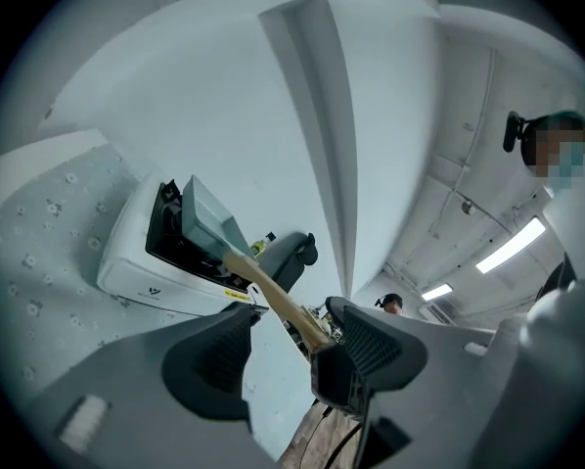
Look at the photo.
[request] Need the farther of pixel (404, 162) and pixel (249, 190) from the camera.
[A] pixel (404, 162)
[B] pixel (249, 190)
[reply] A
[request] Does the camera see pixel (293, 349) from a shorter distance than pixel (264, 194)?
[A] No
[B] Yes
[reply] B
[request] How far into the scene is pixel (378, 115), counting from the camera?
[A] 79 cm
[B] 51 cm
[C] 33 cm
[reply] B
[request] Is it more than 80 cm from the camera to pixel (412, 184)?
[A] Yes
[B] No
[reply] A
